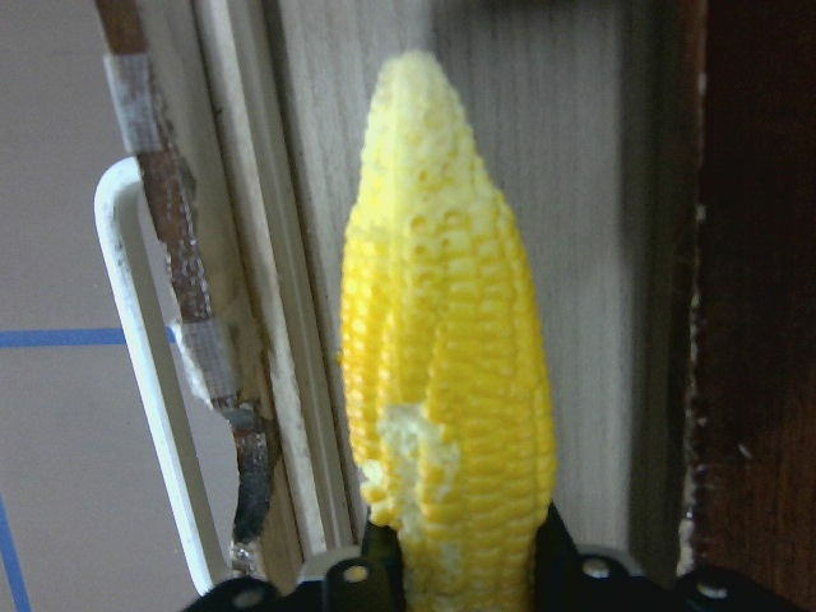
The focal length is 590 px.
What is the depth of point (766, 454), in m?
0.136
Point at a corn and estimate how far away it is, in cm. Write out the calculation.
Location: (443, 356)
Edge pixels: (342, 346), (539, 322)
Size in pixels = √((539 − 342)² + (346 − 322)²) = 198 px
Physical size ≈ 4.1 cm
Distance from the camera = focal length × physical size / size in pixels = 590 × 4.1 / 198 = 12.2 cm
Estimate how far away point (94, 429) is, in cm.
36.9
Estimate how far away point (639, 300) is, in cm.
16.0
